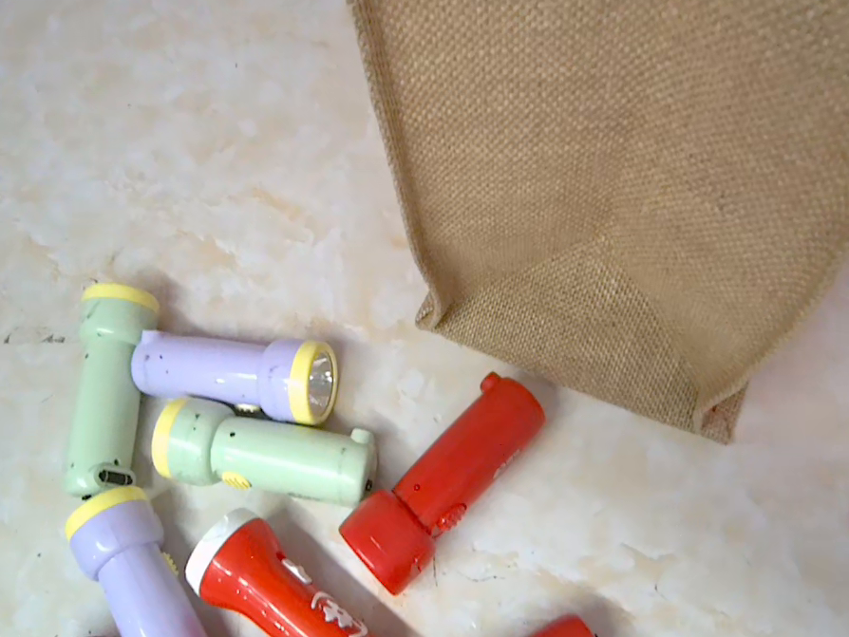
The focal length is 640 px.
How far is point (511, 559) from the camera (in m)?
0.346
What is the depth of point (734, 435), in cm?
34.9
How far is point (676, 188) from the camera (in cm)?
23.8
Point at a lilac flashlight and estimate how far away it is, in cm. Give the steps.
Pixel: (279, 378)
Endpoints: (131, 370), (337, 384)
Apparent span = sqrt((337 - 131)**2 + (384 - 370)**2) = 206 px
Real span ~ 12.5 cm
Depth = focal length * real span / apparent span = 640 * 12.5 / 206 = 38.8 cm
